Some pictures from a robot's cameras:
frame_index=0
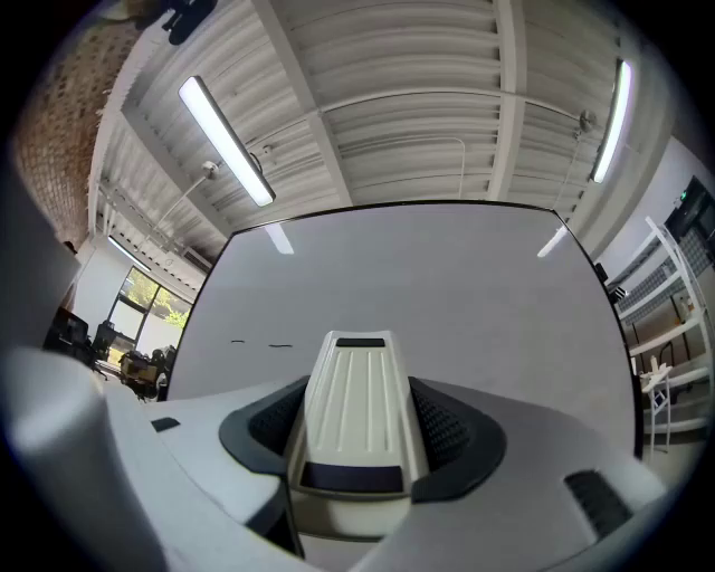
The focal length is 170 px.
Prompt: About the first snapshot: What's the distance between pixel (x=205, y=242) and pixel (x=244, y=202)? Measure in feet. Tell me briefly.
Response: Pixel (x=205, y=242) and pixel (x=244, y=202) are 4.1 feet apart.

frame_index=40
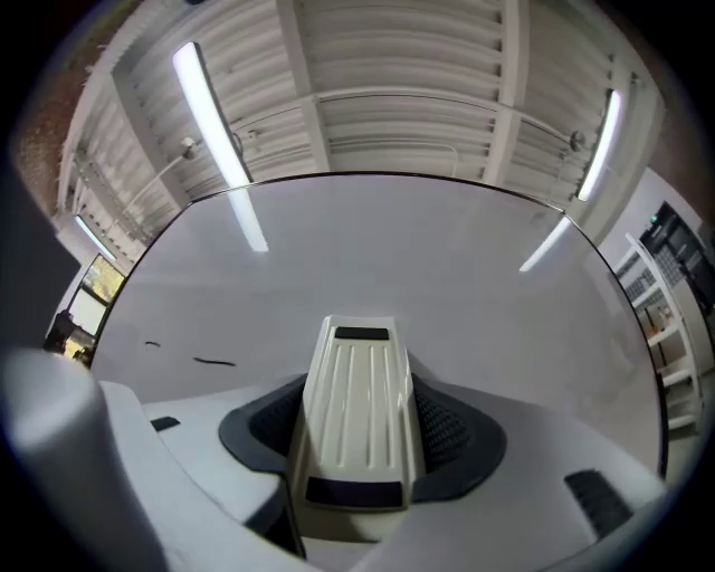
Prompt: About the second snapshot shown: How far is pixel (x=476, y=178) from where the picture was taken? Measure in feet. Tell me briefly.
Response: The depth at pixel (x=476, y=178) is 3.8 feet.

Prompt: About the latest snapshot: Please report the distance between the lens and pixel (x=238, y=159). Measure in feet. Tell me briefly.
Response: The z-distance from the camera to pixel (x=238, y=159) is 2.7 feet.

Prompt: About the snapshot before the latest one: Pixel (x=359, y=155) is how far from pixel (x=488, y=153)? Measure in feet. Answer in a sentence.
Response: The real-world distance between pixel (x=488, y=153) and pixel (x=359, y=155) is approximately 3.6 feet.

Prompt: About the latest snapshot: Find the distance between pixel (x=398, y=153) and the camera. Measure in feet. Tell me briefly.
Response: Pixel (x=398, y=153) is at a depth of 3.6 feet.

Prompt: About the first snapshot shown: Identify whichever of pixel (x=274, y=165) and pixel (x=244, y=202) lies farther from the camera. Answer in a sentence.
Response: Out of pixel (x=274, y=165) and pixel (x=244, y=202), the one further from the camera is pixel (x=244, y=202).

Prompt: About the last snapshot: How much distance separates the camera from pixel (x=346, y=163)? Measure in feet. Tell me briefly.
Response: The camera's distance to pixel (x=346, y=163) comes out to 3.8 feet.

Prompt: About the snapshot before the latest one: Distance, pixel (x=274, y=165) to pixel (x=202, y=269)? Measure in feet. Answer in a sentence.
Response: The segment joining pixel (x=274, y=165) and pixel (x=202, y=269) has a length of 7.3 feet.

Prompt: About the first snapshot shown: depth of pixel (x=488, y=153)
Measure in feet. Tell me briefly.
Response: Pixel (x=488, y=153) sits 3.2 feet from the camera.

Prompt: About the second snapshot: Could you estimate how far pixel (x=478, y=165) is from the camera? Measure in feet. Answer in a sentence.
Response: The estimated depth of pixel (x=478, y=165) from the camera is 3.5 feet.

